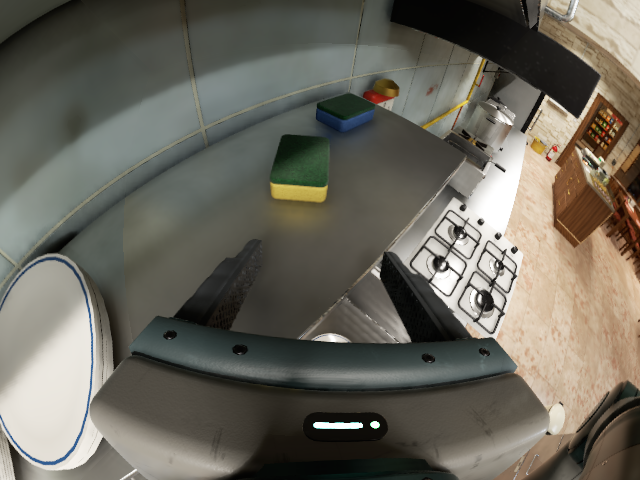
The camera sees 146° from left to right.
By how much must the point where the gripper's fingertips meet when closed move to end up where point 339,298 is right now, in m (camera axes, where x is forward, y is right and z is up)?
(0.018, 0.016, -0.038)

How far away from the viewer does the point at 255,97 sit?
0.349 meters

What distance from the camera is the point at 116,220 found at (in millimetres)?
251

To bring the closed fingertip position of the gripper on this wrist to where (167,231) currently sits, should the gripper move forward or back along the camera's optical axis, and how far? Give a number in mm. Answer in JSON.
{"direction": "forward", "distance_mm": 41}

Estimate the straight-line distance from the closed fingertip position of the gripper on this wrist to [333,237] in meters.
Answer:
0.060

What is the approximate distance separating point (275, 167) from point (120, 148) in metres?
0.210

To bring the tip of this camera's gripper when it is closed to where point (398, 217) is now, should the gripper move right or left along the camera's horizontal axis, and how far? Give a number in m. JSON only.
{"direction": "right", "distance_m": 0.091}

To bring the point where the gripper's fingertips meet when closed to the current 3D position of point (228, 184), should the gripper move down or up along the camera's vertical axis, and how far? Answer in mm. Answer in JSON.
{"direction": "up", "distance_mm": 86}

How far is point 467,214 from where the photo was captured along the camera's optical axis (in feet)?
3.711

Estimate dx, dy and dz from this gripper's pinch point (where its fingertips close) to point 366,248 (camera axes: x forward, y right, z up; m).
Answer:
(0.051, 0.047, 0.007)

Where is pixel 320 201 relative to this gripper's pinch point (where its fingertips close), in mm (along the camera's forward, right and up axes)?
(79, -2, 60)

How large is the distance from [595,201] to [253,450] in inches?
159.04

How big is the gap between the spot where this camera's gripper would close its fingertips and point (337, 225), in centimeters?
7.4

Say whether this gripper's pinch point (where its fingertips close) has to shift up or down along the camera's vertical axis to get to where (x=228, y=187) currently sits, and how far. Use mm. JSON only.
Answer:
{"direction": "up", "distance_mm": 81}

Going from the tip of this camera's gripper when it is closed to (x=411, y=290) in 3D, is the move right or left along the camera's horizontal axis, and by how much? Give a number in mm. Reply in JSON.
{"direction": "right", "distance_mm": 52}

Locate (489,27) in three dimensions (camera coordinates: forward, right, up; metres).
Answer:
(0.277, 0.327, 0.410)

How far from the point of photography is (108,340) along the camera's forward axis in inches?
6.01

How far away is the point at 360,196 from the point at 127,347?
1.008ft

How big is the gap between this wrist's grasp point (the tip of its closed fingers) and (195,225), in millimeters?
154

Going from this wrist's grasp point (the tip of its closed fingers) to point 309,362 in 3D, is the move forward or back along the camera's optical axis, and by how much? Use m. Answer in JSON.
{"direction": "back", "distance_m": 0.142}
